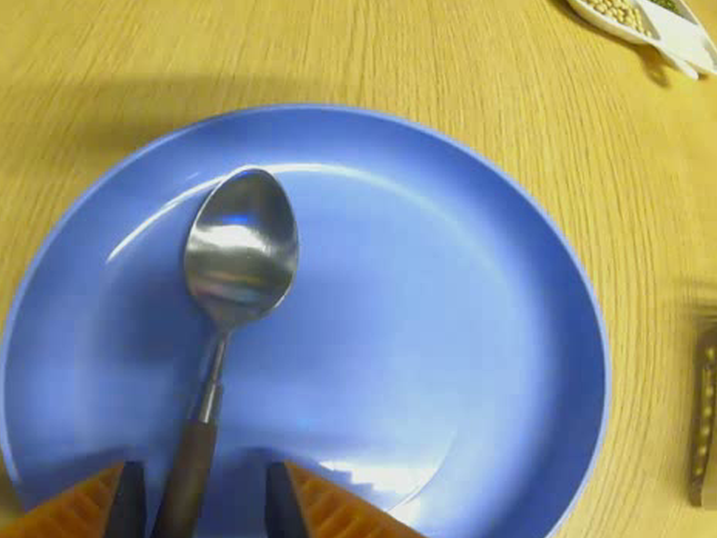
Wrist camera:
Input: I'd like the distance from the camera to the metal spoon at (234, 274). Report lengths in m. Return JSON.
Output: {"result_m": 0.165}
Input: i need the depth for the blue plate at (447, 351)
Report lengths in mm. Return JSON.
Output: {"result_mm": 174}
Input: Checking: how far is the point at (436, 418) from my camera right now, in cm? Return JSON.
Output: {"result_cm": 16.4}
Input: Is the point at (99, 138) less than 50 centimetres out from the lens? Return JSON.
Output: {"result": true}
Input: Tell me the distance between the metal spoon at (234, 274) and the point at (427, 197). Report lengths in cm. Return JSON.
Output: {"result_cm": 8.1}
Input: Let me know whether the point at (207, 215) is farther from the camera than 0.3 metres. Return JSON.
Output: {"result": false}
